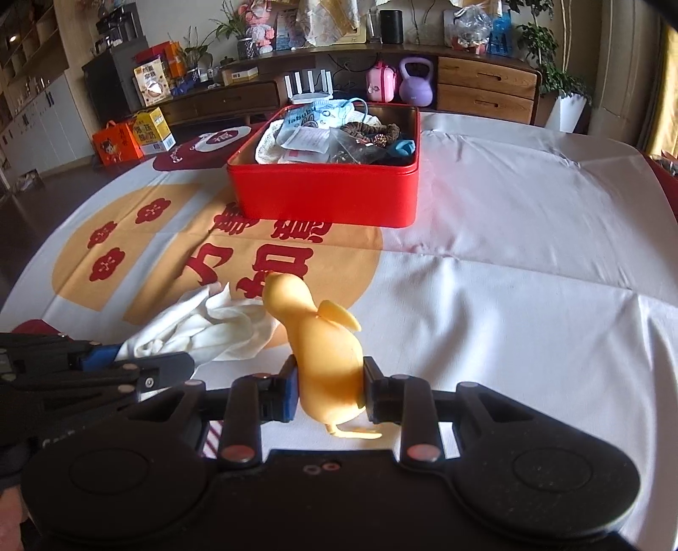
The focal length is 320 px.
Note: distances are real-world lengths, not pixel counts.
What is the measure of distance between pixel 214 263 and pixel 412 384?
0.24 metres

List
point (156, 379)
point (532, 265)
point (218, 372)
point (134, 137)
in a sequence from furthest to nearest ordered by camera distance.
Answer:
1. point (134, 137)
2. point (532, 265)
3. point (218, 372)
4. point (156, 379)

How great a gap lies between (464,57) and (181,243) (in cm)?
152.8

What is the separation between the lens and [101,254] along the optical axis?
0.32 metres

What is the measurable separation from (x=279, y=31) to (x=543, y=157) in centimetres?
184.2

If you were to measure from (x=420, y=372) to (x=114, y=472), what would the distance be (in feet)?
0.59

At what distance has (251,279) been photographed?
26.3 centimetres

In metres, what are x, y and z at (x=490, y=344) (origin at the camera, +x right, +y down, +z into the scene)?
(0.109, 0.038, 0.197)

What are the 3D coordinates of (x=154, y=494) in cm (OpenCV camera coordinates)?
(-3.0, 3.5, 3.9)

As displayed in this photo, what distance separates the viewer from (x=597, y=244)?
0.813 ft

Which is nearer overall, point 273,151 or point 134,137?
point 273,151

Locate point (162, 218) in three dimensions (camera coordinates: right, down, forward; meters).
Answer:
(-0.214, -0.089, 0.351)

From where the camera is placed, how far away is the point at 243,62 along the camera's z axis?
1.40 metres

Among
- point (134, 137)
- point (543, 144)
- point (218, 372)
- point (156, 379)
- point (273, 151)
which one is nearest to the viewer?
point (156, 379)

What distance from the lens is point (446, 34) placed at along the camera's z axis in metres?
1.23

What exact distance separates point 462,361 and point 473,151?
32.4 cm

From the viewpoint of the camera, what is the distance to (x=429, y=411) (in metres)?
0.07

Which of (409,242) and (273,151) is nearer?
(409,242)

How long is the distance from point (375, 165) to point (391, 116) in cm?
17.5

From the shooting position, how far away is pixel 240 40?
136.2 cm

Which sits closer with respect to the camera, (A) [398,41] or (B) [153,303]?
(B) [153,303]

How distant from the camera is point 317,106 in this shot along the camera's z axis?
1.100 ft

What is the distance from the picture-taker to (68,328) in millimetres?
248
